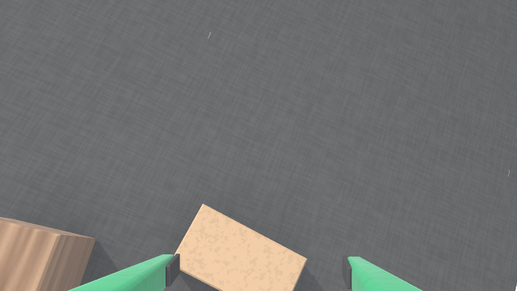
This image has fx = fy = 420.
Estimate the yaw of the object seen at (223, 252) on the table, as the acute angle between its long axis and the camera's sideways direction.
~27°
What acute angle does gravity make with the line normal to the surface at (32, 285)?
~0°
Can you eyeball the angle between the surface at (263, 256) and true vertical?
~90°
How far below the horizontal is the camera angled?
~74°
